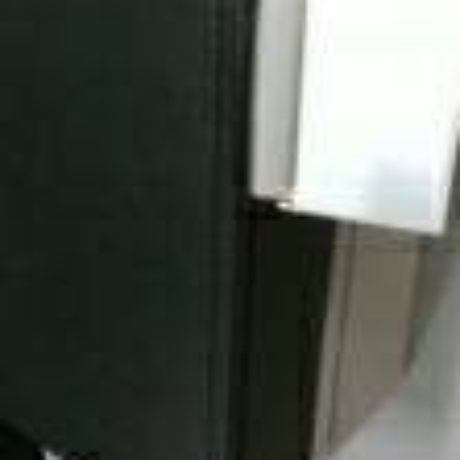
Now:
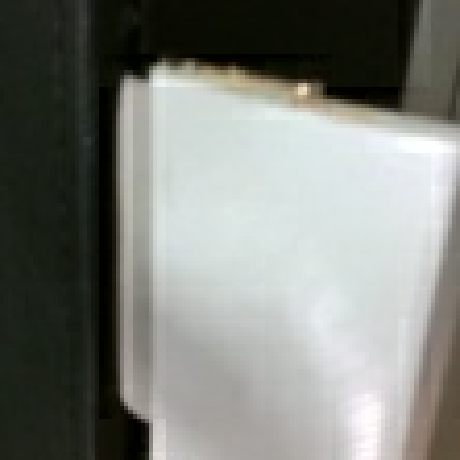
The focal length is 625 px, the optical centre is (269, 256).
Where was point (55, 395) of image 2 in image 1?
[189, 215]
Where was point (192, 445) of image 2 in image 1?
[329, 183]
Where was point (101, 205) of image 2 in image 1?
[246, 69]
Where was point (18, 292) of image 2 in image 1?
[133, 162]
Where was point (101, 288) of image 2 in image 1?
[243, 122]
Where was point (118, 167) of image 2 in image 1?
[256, 45]
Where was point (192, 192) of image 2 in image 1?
[333, 39]
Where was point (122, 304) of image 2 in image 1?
[255, 131]
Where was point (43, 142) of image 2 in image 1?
[189, 41]
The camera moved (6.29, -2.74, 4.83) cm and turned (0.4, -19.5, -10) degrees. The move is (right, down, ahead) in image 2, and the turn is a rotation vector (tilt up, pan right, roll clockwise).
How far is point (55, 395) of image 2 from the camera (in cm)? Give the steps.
Match in image 1: (189, 215)
Lens distortion: small
With the camera's turn undone = (189, 215) rotated by (-0.4, 19.5, 10) degrees = (411, 224)
Disparity in x = 411 − 55 = 356 px
Pixels from centre = 411 − 269 = 142 px
Depth = (focal length × move right − pixels from centre × move ahead) ÷ disparity = (625 × 6.29 − 142 × 4.83) ÷ 356 = (3931.25 − 685.86) ÷ 356 = 3245.39 ÷ 356 = 9.1 cm
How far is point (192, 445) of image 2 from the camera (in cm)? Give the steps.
Match in image 1: (329, 183)
Lens distortion: small
With the camera's turn undone = (329, 183) rotated by (-0.4, 19.5, 10) degrees = (572, 213)
Disparity in x = 572 − 192 = 380 px
Pixels from centre = 572 − 269 = 303 px
Depth = (focal length × move right − pixels from centre × move ahead) ÷ disparity = (625 × 6.29 − 303 × 4.83) ÷ 380 = (3931.25 − 1463.49) ÷ 380 = 2467.76 ÷ 380 = 6.5 cm
